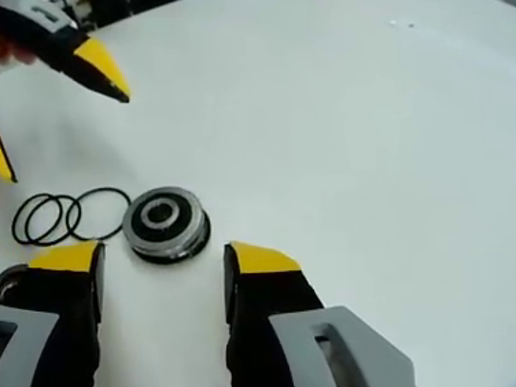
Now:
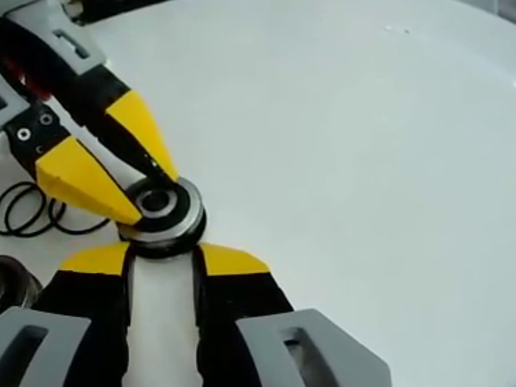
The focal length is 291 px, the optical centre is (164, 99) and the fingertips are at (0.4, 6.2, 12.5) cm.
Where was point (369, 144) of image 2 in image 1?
[371, 146]
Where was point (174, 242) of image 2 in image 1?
[179, 250]
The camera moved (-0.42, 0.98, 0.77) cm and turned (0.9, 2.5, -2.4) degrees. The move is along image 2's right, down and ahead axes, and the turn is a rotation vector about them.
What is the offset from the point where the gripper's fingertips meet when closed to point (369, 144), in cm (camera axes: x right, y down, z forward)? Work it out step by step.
Match in image 1: (371, 146)
Lens distortion: large, but it has little effect on this depth
Corrected for the turn = (371, 146) rotated by (-0.9, -2.5, 2.4) degrees = (351, 157)
Parallax in x = 351 - 369 = -18 px
Pixels from centre = 351 - 164 = 187 px
Depth = (focal length * move right - pixels from centre * move ahead) / parallax = (291 * (-0.42) - 187 * 0.77) / (-18) = (-122.22 - 143.99) / (-18) = -266.21 / (-18) = 14.8 cm
Right of the camera ~ 12.9 cm
Down from the camera ~ 2.8 cm
From the fingertips = (right, down, depth) - fingertips = (12.9, 2.8, 14.8) - (0.4, 6.2, 12.5) = (12.5, -3.4, 2.3) cm
Between the fingers? no
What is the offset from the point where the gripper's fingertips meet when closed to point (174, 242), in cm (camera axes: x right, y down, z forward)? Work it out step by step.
Match in image 1: (179, 250)
Lens distortion: too large to triangulate
Depth by eye ~ 11.4 cm
Right of the camera ~ 0.4 cm
Down from the camera ~ 6.1 cm
From the fingertips = (right, down, depth) - fingertips = (0.4, 6.1, 11.4) - (0.4, 6.2, 12.5) = (0.0, -0.1, -1.1) cm
Between the fingers? yes
